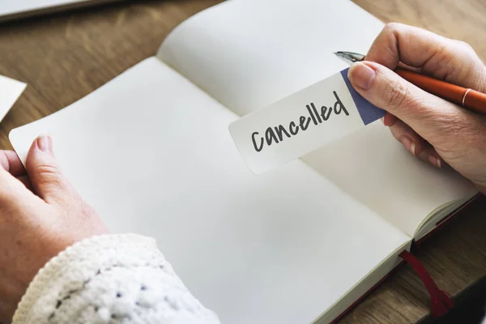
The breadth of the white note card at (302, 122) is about 31 millimetres.
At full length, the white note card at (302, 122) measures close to 70 millimetres.
